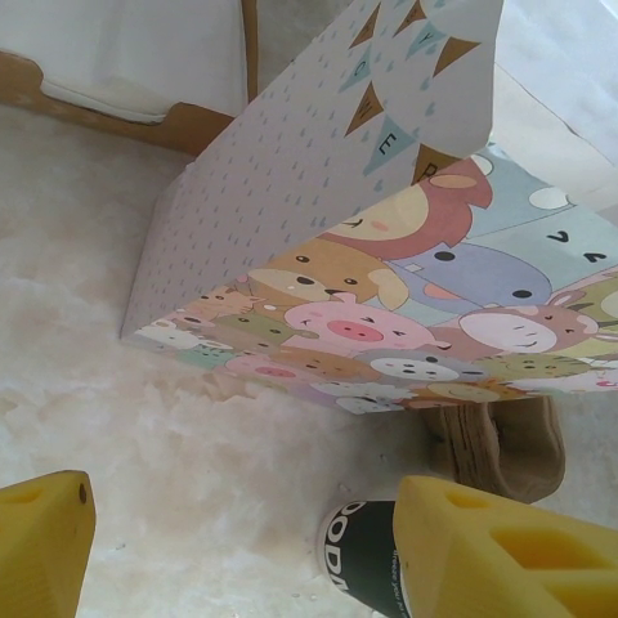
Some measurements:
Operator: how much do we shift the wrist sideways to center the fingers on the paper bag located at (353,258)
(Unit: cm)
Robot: 3.5 to the right
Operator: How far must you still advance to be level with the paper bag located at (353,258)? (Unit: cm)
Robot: 8.5
